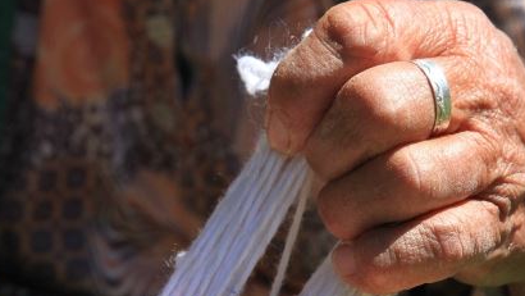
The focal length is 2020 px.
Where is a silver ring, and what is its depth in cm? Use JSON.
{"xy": [437, 94], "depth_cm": 55.3}
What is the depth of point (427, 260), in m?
0.554
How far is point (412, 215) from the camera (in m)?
0.554
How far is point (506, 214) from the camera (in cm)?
58.6
